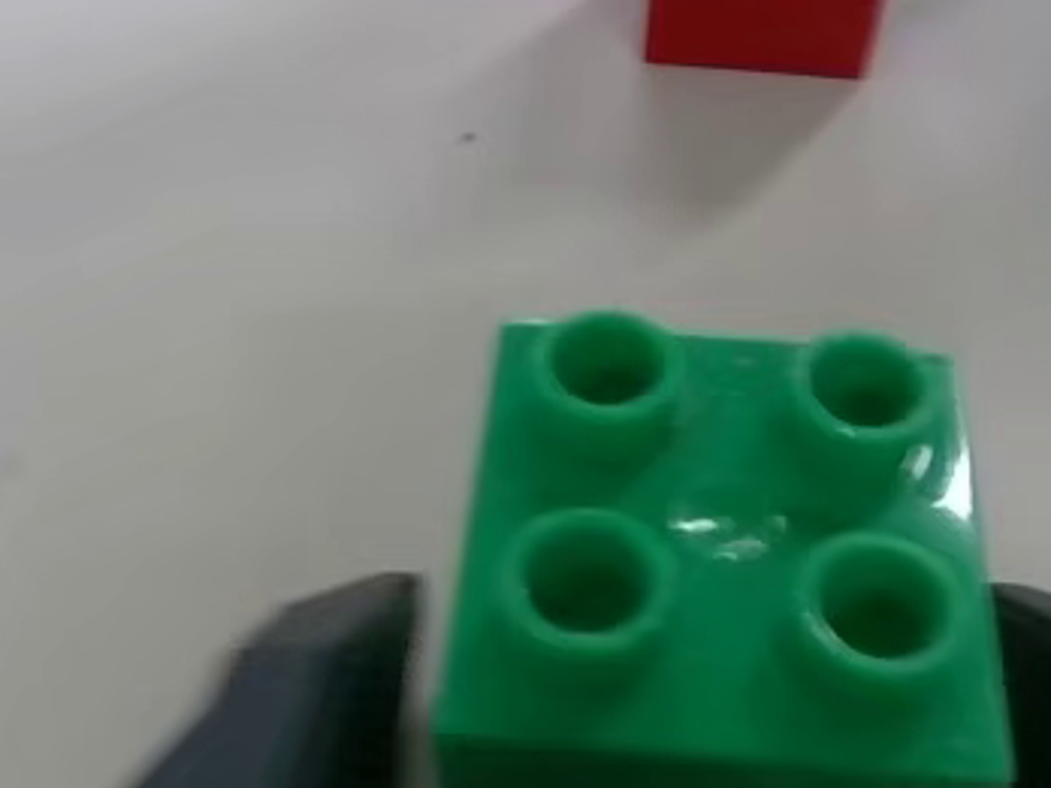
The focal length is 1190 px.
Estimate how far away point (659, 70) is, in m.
0.160
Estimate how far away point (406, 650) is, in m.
0.099
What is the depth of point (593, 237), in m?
0.143
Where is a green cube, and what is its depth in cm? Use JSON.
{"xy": [720, 714], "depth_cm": 7.2}
